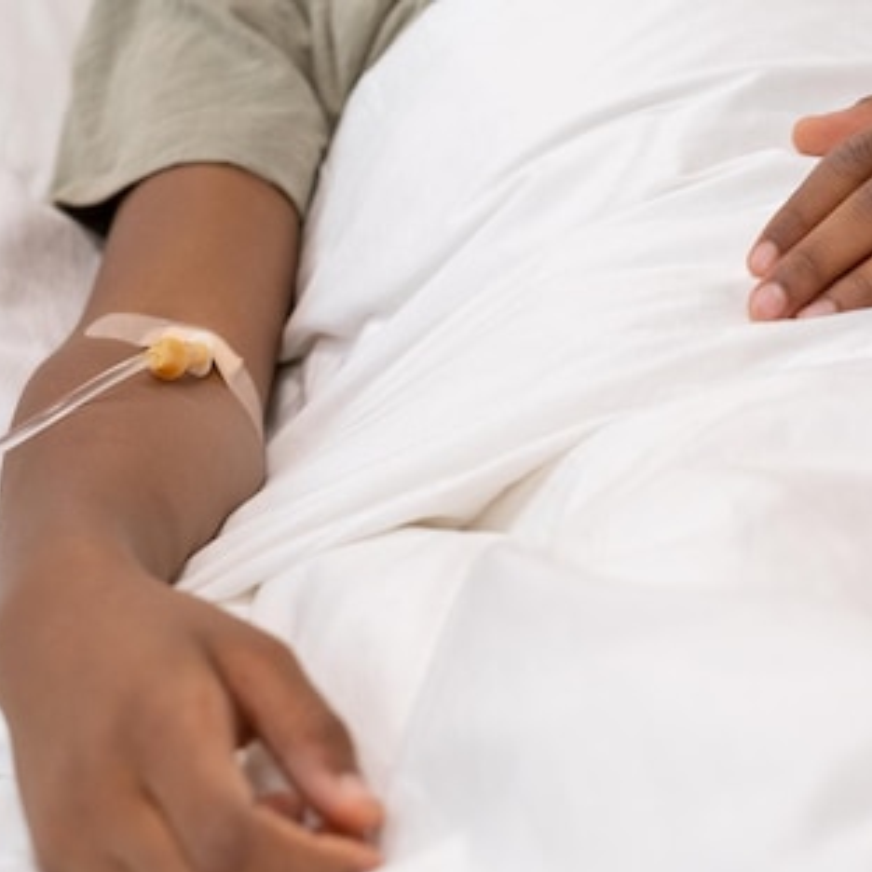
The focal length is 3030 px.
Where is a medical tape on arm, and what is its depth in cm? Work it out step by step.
Location: (183, 356)
Edge pixels: (102, 317), (258, 392)
Span in pixels = √((258 − 102)² + (392 − 317)²) = 173 px
Physical span ≈ 7.5 cm
Distance from the camera = focal length × physical span / span in pixels = 3030 × 7.5 / 173 = 131.4 cm
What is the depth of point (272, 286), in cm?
142.9
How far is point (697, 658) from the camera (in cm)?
93.5
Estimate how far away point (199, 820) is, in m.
0.986
